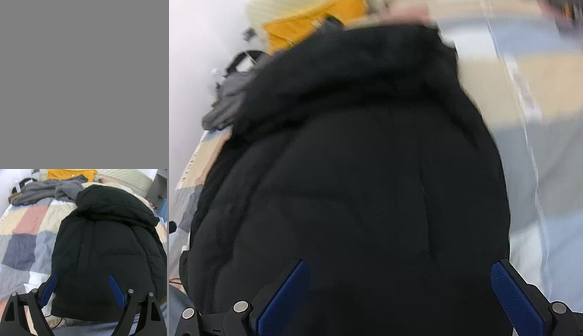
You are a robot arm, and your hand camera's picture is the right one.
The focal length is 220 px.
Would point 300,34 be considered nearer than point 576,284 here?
No

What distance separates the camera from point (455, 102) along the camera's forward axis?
0.263m

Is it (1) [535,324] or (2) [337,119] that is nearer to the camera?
(1) [535,324]

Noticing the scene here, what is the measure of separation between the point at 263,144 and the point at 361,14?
0.886 meters

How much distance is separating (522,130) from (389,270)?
243 millimetres

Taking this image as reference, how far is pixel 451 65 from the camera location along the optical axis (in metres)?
0.313

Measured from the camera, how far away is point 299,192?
0.222m

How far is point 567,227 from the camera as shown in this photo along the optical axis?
0.149 m

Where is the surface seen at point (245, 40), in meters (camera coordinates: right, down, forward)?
(-0.995, -0.997, 1.224)

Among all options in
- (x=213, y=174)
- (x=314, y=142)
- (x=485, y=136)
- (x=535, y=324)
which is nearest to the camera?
(x=535, y=324)

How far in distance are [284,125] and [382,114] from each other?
17.6 cm

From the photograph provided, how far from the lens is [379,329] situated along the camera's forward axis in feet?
0.419

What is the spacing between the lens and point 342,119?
289 millimetres

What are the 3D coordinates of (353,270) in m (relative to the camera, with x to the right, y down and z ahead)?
(-0.019, 0.080, 0.158)

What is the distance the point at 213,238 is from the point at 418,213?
0.255m

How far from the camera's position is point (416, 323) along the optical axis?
128 millimetres

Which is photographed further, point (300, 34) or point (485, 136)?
point (300, 34)

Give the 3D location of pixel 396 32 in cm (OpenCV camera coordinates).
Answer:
(2.3, -19.6, 26.7)

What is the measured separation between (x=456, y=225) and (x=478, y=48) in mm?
442

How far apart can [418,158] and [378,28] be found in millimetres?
213

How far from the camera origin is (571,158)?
18.7 cm

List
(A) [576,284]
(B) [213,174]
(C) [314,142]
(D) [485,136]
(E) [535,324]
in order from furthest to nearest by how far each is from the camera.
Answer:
(B) [213,174] → (C) [314,142] → (D) [485,136] → (A) [576,284] → (E) [535,324]

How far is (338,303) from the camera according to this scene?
5.53 inches
